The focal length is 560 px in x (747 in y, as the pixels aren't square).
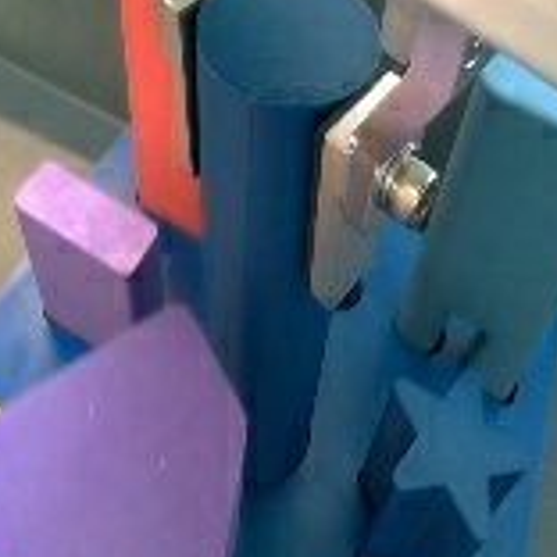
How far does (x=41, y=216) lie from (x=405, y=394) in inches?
5.27

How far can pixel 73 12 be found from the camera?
0.35 meters

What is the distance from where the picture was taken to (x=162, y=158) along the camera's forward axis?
248 millimetres

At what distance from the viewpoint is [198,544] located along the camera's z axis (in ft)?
0.32

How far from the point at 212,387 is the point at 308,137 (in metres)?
0.04

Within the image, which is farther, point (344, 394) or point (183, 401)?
point (344, 394)

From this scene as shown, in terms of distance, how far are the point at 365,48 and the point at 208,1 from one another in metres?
0.04

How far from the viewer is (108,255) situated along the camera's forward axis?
0.19 metres

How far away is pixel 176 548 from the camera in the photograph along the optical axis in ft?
0.32

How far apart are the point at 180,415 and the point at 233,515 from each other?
0.02 meters

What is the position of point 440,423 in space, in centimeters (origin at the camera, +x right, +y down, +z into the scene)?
(5.0, 3.4, 17.3)

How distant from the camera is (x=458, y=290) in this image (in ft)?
0.72

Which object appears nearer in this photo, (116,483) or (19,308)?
(116,483)

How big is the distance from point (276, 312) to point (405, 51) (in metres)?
0.06

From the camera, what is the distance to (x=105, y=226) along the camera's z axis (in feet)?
0.64

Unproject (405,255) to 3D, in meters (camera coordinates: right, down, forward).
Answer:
(0.061, -0.008, 0.274)

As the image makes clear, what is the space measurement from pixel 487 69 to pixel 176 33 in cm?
10.0

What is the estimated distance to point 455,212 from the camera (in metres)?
0.20

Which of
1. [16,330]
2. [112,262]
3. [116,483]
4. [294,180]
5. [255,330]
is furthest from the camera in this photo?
[16,330]

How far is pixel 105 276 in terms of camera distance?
192mm

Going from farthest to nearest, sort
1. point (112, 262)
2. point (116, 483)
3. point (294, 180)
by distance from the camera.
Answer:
point (112, 262) > point (294, 180) > point (116, 483)

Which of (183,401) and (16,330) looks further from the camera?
(16,330)

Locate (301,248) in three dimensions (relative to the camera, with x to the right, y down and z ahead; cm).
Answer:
(0.6, -0.6, 13.9)
